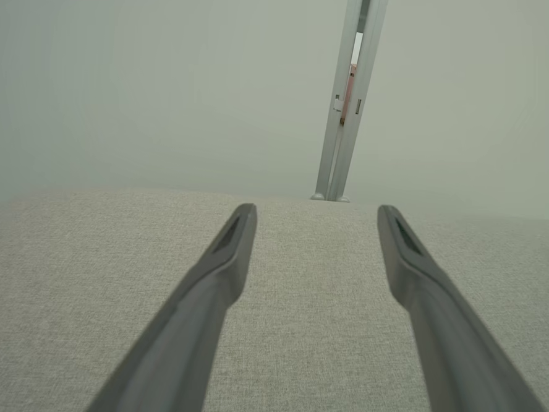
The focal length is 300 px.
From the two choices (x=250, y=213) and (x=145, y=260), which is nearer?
(x=250, y=213)

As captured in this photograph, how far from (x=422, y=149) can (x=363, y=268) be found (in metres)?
0.560

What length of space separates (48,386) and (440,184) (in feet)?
2.875

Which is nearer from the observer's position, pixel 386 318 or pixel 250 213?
pixel 250 213

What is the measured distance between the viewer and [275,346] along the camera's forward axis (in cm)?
24.4

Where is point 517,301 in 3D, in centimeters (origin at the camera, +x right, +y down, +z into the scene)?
(26.9, 10.7, 30.6)

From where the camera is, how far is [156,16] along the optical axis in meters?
0.626

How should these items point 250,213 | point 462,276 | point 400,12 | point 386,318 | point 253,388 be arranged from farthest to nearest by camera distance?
point 400,12, point 462,276, point 386,318, point 253,388, point 250,213

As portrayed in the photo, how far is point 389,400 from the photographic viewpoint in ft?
0.698

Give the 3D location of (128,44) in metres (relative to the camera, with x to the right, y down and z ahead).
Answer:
(-0.305, -0.340, 0.651)

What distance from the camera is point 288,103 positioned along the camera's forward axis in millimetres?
709

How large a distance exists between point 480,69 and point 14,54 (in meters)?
1.043

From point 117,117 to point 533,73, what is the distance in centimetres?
101.3

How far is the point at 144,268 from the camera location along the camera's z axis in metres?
0.312

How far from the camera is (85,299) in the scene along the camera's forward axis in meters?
0.275

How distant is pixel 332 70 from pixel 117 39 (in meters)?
0.462

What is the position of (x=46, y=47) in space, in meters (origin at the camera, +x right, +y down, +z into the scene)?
(-0.476, -0.330, 0.651)

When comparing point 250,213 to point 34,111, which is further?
point 34,111

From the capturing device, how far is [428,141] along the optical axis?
74.8cm

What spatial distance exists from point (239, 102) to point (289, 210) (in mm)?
370

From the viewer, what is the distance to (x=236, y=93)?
2.292 feet

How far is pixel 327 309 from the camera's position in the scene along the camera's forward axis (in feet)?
0.914

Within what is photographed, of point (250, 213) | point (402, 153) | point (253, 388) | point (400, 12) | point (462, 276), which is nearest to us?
point (250, 213)
